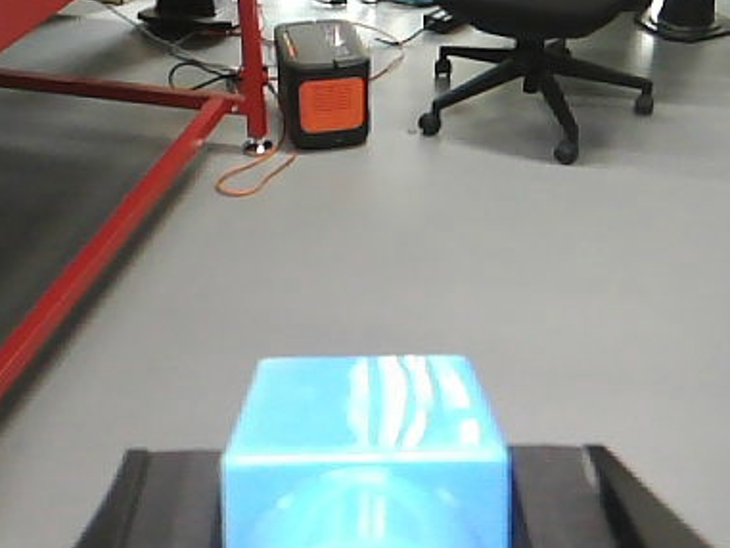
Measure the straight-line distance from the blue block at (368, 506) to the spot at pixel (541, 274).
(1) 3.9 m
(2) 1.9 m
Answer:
(2)
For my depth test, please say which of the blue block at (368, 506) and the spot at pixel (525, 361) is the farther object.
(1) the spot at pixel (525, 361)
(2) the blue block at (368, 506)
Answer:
(1)
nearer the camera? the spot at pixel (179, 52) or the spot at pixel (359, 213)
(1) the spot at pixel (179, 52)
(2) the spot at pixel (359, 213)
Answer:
(2)
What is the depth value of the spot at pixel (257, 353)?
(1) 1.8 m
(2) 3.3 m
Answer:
(1)
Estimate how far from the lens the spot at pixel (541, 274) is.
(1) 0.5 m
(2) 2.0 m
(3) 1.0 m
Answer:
(2)
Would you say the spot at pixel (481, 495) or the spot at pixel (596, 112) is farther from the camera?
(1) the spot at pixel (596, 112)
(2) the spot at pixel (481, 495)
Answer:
(1)
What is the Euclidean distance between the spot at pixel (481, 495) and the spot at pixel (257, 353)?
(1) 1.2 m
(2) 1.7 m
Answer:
(2)
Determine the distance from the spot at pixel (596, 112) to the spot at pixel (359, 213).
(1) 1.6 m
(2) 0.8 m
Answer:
(2)
